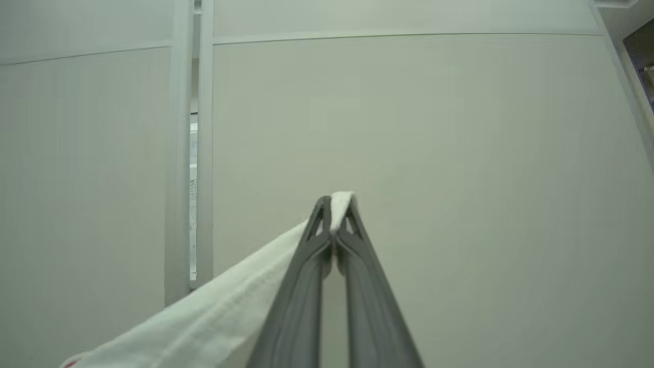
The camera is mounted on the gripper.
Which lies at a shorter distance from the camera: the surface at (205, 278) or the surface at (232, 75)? the surface at (205, 278)
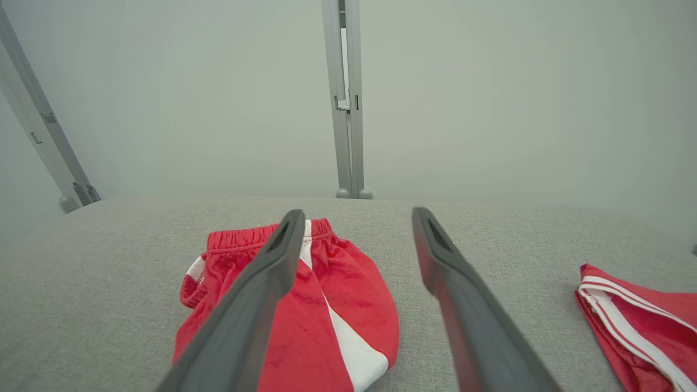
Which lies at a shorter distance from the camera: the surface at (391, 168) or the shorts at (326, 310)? the shorts at (326, 310)
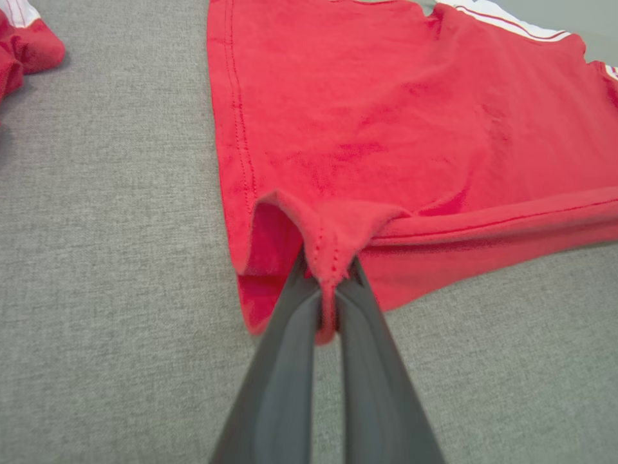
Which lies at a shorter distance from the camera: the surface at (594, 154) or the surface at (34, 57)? the surface at (34, 57)
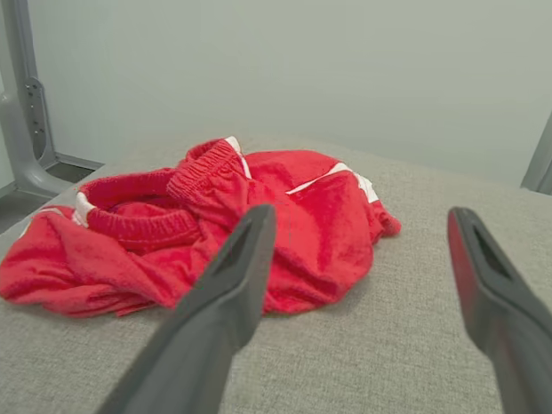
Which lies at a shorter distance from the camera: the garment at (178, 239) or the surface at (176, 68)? the garment at (178, 239)
